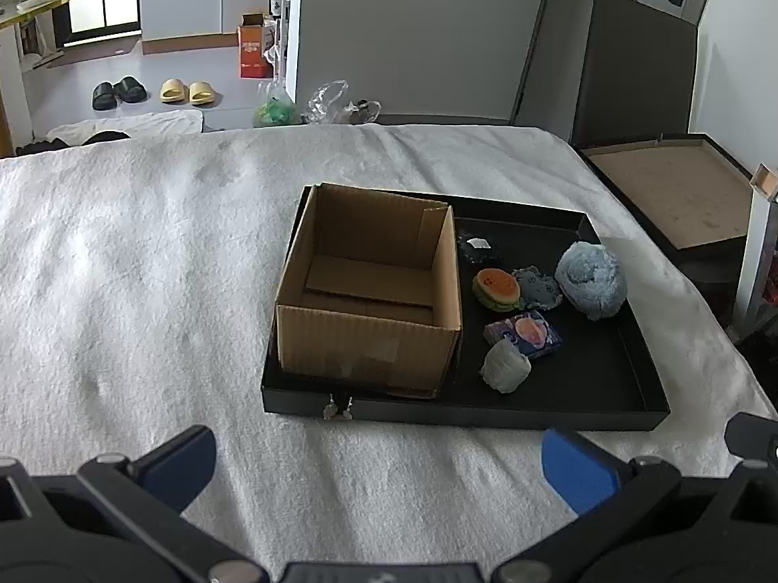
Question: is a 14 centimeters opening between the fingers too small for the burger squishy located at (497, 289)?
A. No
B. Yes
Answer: A

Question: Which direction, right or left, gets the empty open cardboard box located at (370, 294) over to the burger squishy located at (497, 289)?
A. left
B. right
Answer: B

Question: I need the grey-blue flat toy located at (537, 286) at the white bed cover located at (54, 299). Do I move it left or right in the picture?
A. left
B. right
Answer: A

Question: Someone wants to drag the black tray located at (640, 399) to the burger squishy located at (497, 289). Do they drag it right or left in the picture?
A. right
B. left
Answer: B

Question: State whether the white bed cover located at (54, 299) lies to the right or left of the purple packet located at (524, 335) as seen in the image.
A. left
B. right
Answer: A

